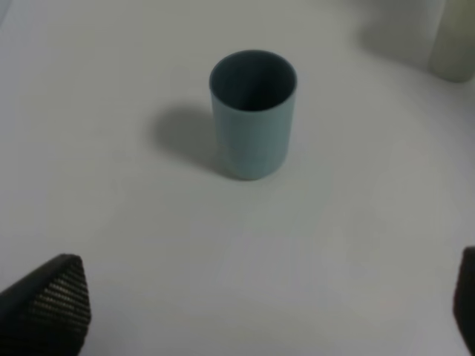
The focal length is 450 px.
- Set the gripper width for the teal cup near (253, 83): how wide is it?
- Approx. 5.7 centimeters
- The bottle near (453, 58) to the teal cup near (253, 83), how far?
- Approx. 19.9 centimeters
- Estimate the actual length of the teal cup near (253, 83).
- Approx. 10.6 centimeters
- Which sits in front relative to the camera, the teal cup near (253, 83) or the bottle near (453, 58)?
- The teal cup
